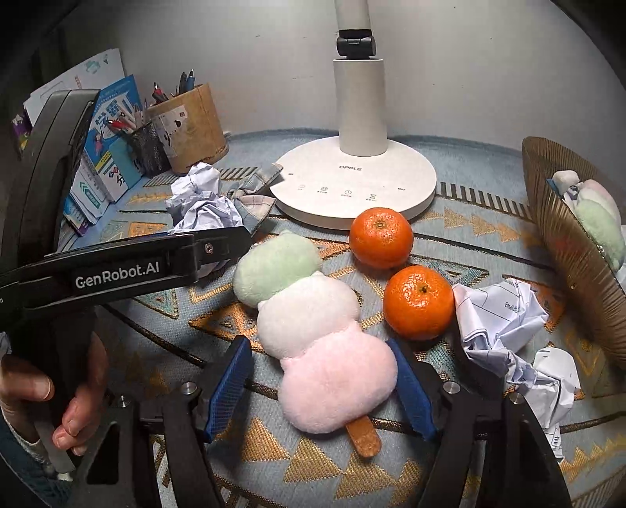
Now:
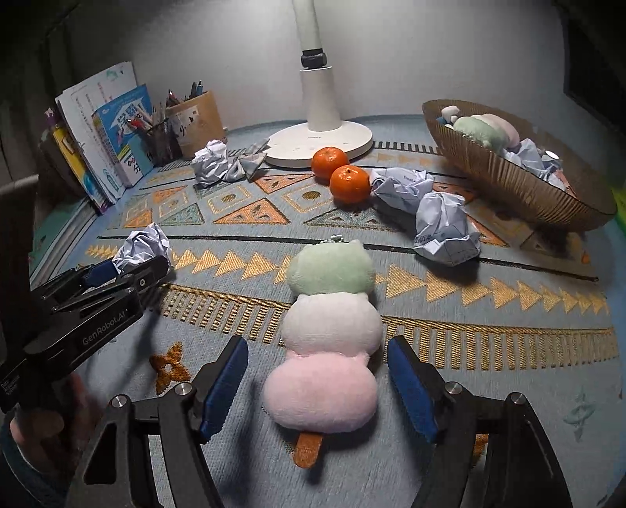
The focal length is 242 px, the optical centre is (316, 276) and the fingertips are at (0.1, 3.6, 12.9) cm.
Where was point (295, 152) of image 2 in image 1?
[321, 196]
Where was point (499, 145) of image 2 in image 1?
[616, 256]
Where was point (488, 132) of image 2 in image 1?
[611, 234]
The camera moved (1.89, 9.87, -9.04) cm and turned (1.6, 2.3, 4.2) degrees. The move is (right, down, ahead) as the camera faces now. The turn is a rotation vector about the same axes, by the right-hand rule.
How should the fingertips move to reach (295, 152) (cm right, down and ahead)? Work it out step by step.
In image 1: (321, 196)
Lens distortion: too large to triangulate
Depth by eye: about 27.0 cm
Right of the camera: about -2.6 cm
Down from the camera: about -15.4 cm
From the fingertips = (right, down, depth) - fingertips = (-2.6, -15.4, 27.0) - (0.1, 3.6, 12.9) = (-2.7, -19.0, 14.1) cm
Between the fingers? no
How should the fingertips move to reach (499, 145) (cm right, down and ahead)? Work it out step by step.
In image 1: (616, 256)
Lens distortion: too large to triangulate
Depth by eye: about 14.9 cm
Right of the camera: about 16.8 cm
Down from the camera: about -12.1 cm
From the fingertips = (right, down, depth) - fingertips = (16.8, -12.1, 14.9) - (0.1, 3.6, 12.9) = (16.7, -15.7, 2.0) cm
Between the fingers? no
